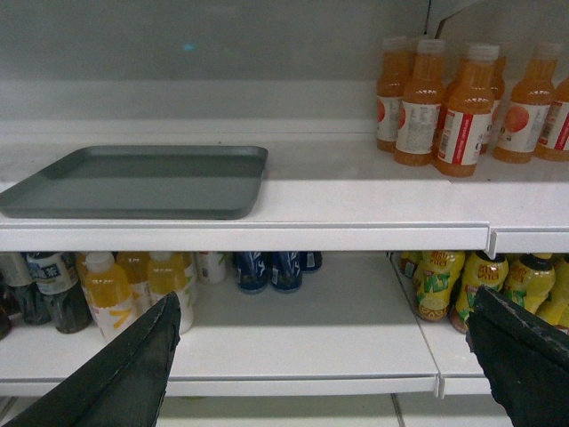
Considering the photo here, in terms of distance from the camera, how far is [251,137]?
739 mm

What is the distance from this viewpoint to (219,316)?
0.713 meters

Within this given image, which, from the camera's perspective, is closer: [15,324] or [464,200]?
[464,200]

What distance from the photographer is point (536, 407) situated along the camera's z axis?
76 millimetres

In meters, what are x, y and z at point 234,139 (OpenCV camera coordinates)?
(-0.117, -0.169, 0.737)

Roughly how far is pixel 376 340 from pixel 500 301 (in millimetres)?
616

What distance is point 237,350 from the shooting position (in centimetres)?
64.3

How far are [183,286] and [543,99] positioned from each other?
693 millimetres

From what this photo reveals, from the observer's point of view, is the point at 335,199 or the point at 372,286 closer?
the point at 335,199

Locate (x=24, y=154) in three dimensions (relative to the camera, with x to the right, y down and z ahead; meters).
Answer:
(-0.517, -0.129, 0.685)

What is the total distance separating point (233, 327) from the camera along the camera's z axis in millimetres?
687

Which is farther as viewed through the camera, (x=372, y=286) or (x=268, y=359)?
(x=372, y=286)

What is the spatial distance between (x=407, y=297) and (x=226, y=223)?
48.6cm

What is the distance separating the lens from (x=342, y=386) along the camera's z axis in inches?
23.51

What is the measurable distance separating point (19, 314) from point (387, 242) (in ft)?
2.430

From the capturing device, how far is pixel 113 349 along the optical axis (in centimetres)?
7.6

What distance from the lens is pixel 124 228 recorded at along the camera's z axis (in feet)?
1.452
